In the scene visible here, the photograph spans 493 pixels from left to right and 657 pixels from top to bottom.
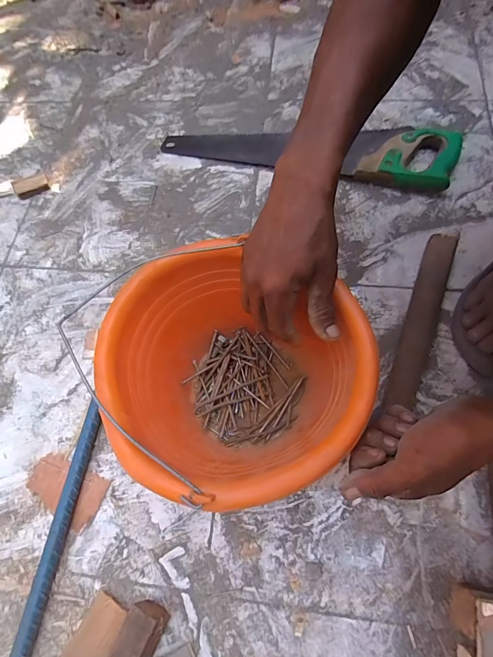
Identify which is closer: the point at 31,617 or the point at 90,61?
the point at 31,617

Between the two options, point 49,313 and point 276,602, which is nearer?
point 276,602

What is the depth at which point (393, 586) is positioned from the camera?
390mm

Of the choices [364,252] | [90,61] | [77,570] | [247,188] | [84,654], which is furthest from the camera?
[90,61]

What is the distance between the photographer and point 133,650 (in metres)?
0.340

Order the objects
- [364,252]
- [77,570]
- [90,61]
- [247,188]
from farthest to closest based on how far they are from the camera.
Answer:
[90,61] → [247,188] → [364,252] → [77,570]

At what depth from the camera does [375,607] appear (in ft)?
1.258

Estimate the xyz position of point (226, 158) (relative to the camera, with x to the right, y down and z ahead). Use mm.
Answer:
(-36, -305, 645)

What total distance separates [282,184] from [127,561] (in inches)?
17.26

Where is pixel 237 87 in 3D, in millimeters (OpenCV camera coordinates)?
(-17, -475, 711)

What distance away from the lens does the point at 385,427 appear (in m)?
0.321

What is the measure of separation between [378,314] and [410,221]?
17.3 centimetres

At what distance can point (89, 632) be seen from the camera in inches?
15.09

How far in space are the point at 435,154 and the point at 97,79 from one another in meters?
0.691

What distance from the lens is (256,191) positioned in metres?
0.611

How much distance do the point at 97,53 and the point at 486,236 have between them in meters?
0.867

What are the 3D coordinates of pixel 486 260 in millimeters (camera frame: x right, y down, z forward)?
(352, -99, 529)

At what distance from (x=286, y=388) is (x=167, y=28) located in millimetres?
848

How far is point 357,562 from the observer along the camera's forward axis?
1.313ft

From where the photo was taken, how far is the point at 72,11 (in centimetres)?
87.1

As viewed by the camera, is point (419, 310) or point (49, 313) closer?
point (419, 310)

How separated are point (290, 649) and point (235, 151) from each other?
70.9 centimetres

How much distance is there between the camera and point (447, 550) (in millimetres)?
396
